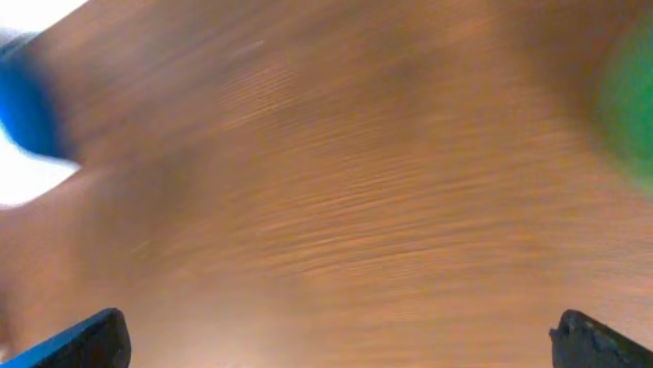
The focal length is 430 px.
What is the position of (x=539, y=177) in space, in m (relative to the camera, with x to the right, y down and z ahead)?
(0.105, -0.003, 0.205)

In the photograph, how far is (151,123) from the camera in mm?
332

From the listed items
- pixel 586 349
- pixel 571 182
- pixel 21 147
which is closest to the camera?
pixel 586 349

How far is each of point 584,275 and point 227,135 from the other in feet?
0.751

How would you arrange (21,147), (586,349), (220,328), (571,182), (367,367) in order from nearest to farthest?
(586,349)
(571,182)
(367,367)
(220,328)
(21,147)

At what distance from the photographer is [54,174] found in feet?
1.234

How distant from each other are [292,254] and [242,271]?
4.3 centimetres

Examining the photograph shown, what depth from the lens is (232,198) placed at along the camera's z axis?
0.972 feet

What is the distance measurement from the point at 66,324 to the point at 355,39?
363mm

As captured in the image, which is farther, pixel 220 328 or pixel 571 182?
pixel 220 328

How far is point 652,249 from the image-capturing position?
0.606ft

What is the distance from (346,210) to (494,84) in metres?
0.108

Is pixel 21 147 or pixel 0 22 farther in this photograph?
pixel 0 22

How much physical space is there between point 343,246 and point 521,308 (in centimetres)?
10.2

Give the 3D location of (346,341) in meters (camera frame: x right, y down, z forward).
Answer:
(0.012, 0.095, 0.258)

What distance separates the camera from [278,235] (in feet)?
0.916

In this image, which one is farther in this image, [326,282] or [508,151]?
[326,282]

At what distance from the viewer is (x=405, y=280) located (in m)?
0.239

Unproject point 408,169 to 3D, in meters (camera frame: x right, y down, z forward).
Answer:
(0.046, -0.008, 0.236)

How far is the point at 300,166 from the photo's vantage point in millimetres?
269

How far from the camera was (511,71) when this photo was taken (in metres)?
0.209

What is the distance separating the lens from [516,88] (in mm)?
209

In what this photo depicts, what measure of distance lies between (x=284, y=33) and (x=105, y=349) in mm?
226
